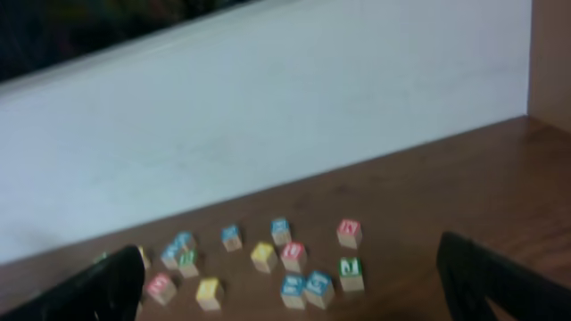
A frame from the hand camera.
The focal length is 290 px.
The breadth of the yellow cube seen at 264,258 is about 0.042 meters.
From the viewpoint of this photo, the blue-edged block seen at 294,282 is 0.409 meters away.
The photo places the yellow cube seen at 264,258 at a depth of 0.464 meters.
